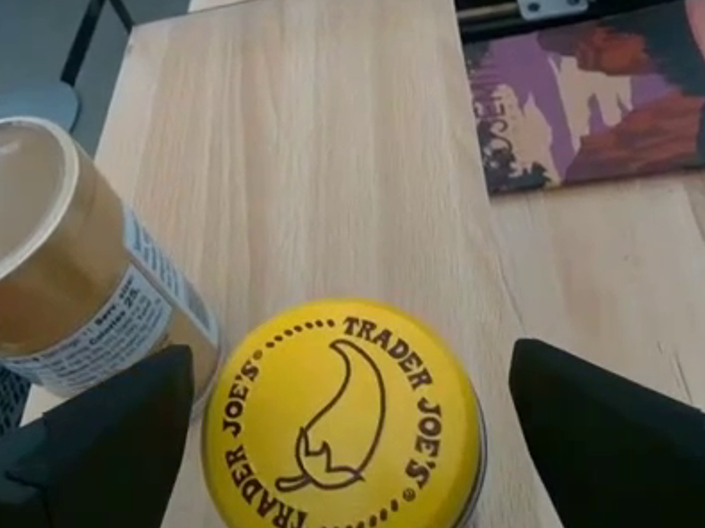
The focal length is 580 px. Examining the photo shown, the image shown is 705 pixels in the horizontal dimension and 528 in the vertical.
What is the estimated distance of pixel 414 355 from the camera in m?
0.100

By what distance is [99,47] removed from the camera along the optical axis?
192.5 cm

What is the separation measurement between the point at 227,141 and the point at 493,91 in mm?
253

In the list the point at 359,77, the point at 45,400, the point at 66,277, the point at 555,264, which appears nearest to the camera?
the point at 66,277

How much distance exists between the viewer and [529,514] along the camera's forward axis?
180 mm

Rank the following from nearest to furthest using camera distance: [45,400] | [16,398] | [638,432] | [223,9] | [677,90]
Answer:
[638,432] < [45,400] < [223,9] < [677,90] < [16,398]

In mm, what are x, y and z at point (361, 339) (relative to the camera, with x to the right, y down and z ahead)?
(1, 13, 102)

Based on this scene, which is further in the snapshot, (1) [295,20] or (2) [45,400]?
(1) [295,20]

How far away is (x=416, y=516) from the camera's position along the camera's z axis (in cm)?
8.7

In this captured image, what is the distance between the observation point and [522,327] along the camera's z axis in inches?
14.39

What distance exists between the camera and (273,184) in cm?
26.8

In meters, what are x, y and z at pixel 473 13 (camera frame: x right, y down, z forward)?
(0.104, -0.217, 0.510)

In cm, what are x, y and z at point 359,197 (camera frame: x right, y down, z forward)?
(0.3, -2.9, 25.5)

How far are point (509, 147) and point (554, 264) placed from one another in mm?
98

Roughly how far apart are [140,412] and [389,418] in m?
0.039

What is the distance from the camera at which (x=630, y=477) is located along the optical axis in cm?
7.8

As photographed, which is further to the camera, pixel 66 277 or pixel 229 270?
pixel 229 270

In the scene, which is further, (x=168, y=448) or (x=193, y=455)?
(x=193, y=455)

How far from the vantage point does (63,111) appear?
1.765 m

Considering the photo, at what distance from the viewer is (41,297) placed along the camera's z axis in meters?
0.131

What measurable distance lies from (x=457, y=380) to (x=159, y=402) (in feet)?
0.159

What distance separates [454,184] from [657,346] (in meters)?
0.184

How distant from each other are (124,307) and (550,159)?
34.3 cm
